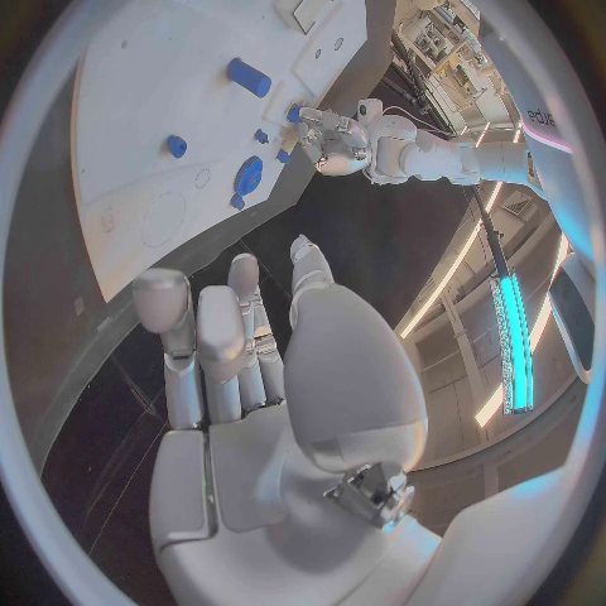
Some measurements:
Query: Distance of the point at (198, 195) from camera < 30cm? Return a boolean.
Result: True
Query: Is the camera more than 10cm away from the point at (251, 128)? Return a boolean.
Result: True
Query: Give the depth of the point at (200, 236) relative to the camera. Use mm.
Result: Roughly 252mm.
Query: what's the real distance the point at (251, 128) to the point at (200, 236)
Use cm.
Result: My estimate is 16.2cm.
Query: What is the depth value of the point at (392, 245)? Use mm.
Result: I'd estimate 1002mm.
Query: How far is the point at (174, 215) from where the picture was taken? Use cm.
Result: 16.2cm, roughly.
